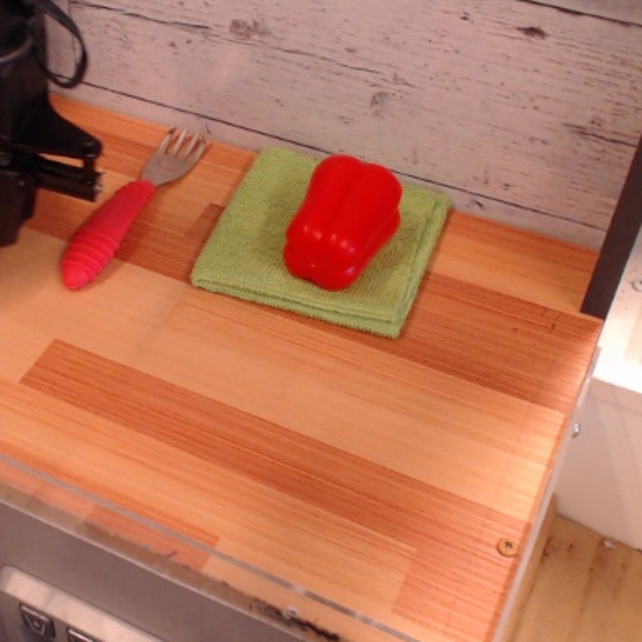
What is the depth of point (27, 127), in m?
0.449
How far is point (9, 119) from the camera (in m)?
0.434
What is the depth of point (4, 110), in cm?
43.0
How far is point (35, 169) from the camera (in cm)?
45.8
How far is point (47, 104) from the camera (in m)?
0.461
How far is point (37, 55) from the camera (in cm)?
44.7
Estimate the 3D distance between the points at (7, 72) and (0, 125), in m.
0.026
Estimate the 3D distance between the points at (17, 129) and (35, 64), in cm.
3.0
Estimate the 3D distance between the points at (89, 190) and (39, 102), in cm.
4.7
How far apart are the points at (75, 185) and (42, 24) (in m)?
0.072
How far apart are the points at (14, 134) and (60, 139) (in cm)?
2.0
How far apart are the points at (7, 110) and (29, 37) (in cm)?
3.3
